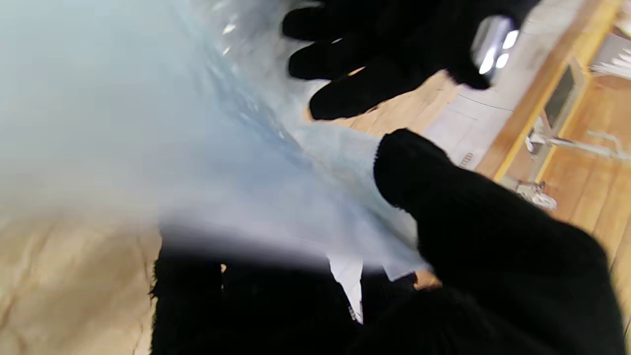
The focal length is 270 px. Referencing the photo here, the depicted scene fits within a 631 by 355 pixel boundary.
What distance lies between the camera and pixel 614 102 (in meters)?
0.475

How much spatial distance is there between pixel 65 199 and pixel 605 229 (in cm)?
56.9

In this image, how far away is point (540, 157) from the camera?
457 mm

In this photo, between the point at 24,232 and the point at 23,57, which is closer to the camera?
the point at 23,57

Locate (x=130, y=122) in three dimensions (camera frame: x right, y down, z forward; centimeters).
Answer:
(-9.3, -2.7, 13.5)

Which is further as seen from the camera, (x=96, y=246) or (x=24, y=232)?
(x=96, y=246)

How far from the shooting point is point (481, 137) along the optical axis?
1.689ft

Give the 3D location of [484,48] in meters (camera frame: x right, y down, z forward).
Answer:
(0.071, -0.054, 0.112)

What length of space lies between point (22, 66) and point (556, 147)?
63.7cm

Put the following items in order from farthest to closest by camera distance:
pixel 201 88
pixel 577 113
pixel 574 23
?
pixel 574 23 → pixel 577 113 → pixel 201 88

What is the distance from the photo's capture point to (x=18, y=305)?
0.455 ft

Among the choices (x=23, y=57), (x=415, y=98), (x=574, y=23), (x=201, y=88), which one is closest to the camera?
(x=23, y=57)

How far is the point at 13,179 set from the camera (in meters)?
0.114

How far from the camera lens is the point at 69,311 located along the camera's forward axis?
0.532 ft

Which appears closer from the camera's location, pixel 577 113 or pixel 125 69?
pixel 125 69

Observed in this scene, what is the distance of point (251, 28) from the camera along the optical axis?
16.1 cm

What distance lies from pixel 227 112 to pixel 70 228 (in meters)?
0.104

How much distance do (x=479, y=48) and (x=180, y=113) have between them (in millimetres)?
150

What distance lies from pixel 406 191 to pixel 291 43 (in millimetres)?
152

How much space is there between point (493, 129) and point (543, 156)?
97 millimetres

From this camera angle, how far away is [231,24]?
151mm

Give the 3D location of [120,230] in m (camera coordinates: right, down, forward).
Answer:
(-0.118, 0.032, 0.162)

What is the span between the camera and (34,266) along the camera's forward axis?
0.135m
